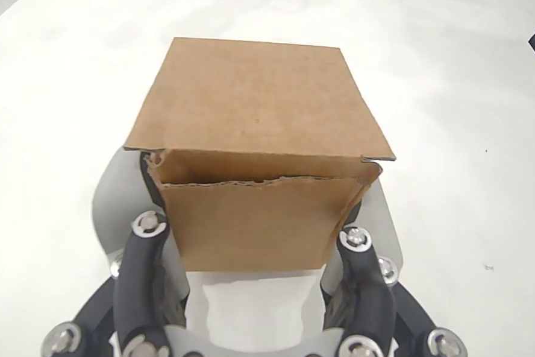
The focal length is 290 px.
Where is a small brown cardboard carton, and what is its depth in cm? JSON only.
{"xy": [264, 141], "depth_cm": 9.0}
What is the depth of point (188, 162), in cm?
9.0
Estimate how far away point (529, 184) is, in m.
0.198
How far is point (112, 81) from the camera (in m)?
0.252
